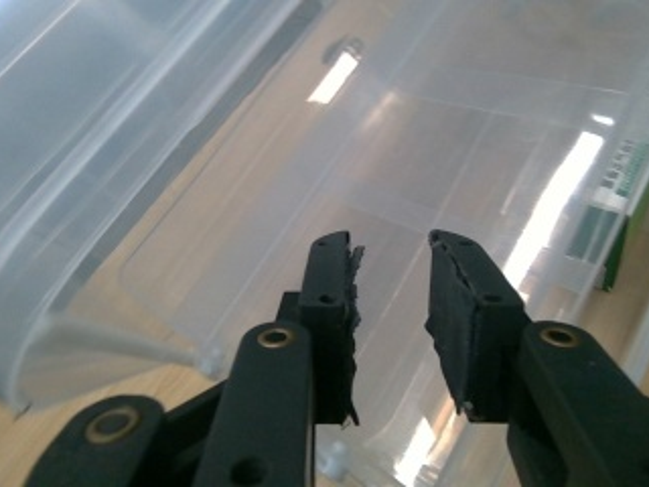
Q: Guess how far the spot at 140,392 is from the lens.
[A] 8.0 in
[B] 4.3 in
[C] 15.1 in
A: C
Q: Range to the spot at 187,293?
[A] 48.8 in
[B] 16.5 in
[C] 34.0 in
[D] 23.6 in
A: B
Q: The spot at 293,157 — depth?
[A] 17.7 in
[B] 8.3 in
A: A
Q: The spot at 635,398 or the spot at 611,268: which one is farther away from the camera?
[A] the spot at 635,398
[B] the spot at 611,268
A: B
